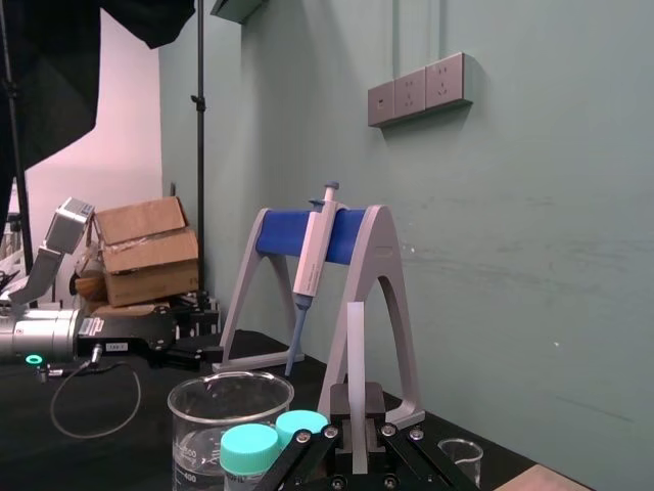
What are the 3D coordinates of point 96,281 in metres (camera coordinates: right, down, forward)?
(-1.167, 0.148, 1.989)

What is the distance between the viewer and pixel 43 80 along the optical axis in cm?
112.5

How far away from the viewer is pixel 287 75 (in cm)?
127.8

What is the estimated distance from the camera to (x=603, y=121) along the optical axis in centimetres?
59.2

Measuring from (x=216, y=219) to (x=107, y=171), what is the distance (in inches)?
41.07

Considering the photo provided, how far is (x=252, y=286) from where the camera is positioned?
1.577 metres

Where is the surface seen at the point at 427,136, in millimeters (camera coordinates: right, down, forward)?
(204, -244, 848)

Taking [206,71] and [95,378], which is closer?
[95,378]

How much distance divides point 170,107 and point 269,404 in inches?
94.19

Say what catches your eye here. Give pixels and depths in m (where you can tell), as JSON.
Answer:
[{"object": "pipette", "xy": [313, 251], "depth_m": 0.487}, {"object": "vial caps", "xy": [250, 444], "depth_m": 0.227}, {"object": "rod", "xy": [356, 358]}, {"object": "beaker", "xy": [227, 414]}]

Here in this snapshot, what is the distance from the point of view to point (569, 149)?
2.064 ft

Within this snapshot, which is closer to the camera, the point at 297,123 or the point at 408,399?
the point at 408,399

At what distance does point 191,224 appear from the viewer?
2.107 meters

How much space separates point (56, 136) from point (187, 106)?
107.3 centimetres

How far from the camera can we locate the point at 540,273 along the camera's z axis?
673 millimetres

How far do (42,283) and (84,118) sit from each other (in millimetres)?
1000

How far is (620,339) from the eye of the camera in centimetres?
58.3

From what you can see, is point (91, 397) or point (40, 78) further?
point (40, 78)
